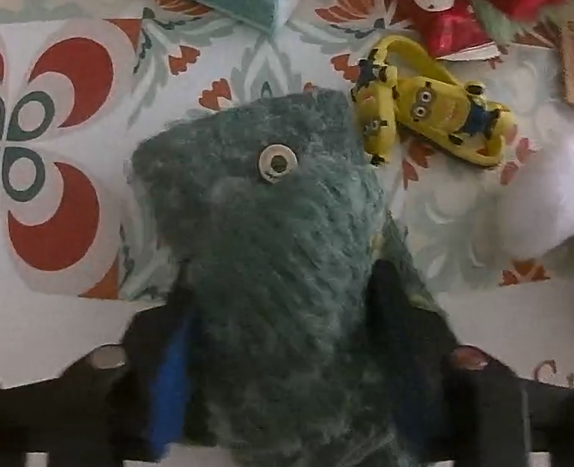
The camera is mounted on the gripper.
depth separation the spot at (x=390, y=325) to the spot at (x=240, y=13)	48 millimetres
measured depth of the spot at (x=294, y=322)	101 millimetres
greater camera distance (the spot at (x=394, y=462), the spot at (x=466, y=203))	the spot at (x=466, y=203)
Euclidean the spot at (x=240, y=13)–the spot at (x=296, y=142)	60 millimetres
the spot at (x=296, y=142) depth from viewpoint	118 millimetres
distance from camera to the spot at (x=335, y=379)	102 millimetres
